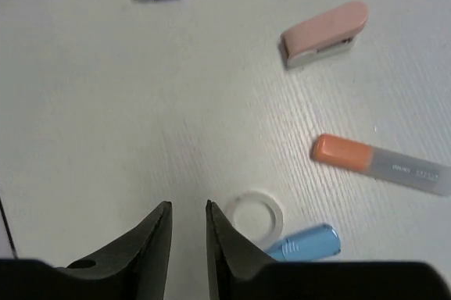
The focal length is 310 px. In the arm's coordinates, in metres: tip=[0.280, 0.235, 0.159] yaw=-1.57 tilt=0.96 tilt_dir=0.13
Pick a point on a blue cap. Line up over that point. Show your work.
Blue cap: pixel (316, 243)
Where the gripper would land: (221, 202)
Error right in the picture ≈ 0.083 m
Error up in the picture ≈ -0.034 m
Picture right, in the arm's axes = (cos(yaw), sin(yaw)) = (cos(-1.57), sin(-1.57)) = (0.001, -1.000)
Picture up, in the arm's axes = (-sin(yaw), cos(yaw)) = (1.000, 0.001)
Move = error right × picture right + error up × picture up = 0.083 × (0.001, -1.000) + (-0.034) × (1.000, 0.001) = (-0.034, -0.083) m
Goal = tip + move = (0.280, 0.235) + (-0.034, -0.083) = (0.246, 0.152) m
Length of the move = √((-0.034)² + (-0.083)²) = 0.090 m
Lined up to begin with (within 0.02 m)? 0.090 ≥ 0.02, so no
